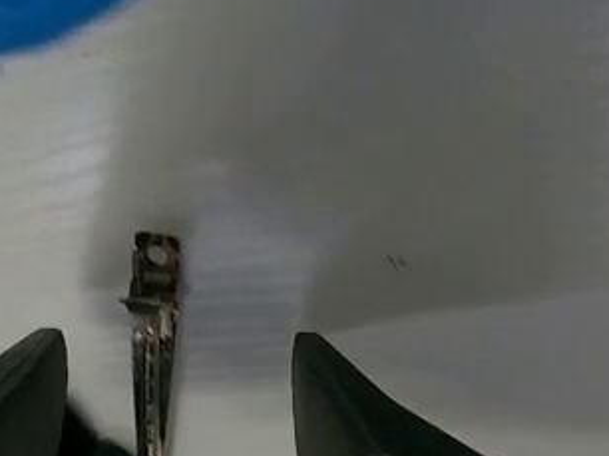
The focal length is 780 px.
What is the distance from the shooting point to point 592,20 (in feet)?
0.39

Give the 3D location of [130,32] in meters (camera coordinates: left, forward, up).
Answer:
(0.028, 0.123, 0.031)

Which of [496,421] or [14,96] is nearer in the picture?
[14,96]

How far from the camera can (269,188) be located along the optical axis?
137mm

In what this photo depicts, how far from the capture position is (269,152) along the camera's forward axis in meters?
0.13

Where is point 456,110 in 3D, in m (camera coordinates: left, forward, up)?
(-0.023, 0.127, 0.018)

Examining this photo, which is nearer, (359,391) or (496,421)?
(359,391)

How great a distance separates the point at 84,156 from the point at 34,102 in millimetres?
13

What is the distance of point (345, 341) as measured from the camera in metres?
0.15

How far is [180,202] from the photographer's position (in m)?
0.14

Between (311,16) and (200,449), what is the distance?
0.342 feet

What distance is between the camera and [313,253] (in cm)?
14.4

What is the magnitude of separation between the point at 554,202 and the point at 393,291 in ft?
0.11

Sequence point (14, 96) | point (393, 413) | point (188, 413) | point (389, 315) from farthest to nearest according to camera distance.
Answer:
point (188, 413) > point (389, 315) > point (14, 96) > point (393, 413)

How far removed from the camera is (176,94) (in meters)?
0.13

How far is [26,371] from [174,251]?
0.04 m

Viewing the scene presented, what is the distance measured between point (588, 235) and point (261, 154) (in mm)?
57

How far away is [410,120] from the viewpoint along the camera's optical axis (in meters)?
0.13

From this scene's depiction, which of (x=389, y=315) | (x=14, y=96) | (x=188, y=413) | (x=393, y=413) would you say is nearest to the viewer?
(x=393, y=413)

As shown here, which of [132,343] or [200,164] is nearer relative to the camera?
[200,164]

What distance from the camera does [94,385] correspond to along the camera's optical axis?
169 millimetres

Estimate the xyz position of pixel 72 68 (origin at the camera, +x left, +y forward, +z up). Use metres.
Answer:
(0.038, 0.127, 0.026)
